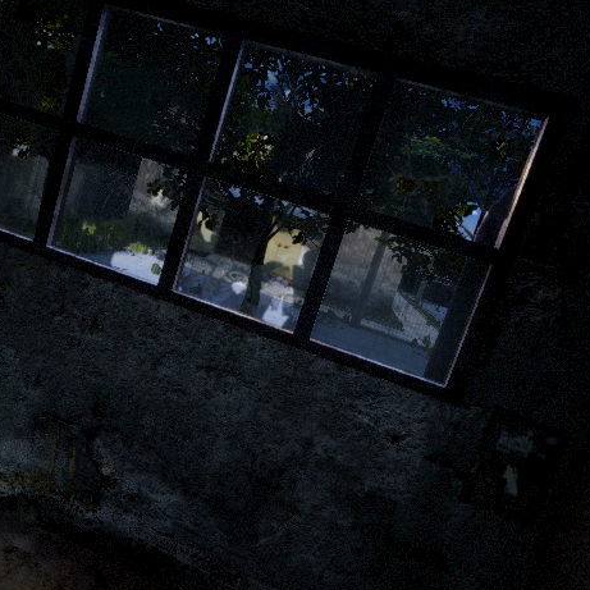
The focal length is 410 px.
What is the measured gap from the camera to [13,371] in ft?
12.9

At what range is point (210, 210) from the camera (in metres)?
25.7

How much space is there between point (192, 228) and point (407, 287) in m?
54.5

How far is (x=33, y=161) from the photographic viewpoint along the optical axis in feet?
62.8

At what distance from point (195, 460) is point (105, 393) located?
1044 millimetres

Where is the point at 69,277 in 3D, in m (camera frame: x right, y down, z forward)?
(-2.10, -0.17, 3.74)

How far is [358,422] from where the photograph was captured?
354 centimetres

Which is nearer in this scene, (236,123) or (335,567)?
(335,567)

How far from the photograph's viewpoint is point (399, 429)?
349 cm

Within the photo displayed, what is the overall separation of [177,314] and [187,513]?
187 cm

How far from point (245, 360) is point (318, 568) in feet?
6.42

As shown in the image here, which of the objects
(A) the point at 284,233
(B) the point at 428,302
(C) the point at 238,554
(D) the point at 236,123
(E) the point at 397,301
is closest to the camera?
(C) the point at 238,554

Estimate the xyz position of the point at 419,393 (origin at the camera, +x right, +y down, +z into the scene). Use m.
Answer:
(1.01, 0.80, 3.44)

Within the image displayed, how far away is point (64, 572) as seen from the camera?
3.76m

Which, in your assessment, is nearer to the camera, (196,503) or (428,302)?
(196,503)

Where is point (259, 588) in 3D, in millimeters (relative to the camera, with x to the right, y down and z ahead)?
(-332, 2657, 3846)

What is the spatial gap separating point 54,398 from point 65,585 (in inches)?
63.3

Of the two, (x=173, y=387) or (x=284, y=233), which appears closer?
(x=173, y=387)

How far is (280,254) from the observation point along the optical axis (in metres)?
26.3

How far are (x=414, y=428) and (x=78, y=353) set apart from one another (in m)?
3.09

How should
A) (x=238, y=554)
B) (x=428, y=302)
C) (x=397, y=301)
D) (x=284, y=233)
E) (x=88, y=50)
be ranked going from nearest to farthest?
(x=88, y=50) < (x=238, y=554) < (x=284, y=233) < (x=397, y=301) < (x=428, y=302)

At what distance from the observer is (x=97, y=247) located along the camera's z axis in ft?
57.8

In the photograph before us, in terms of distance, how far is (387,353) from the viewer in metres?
16.7
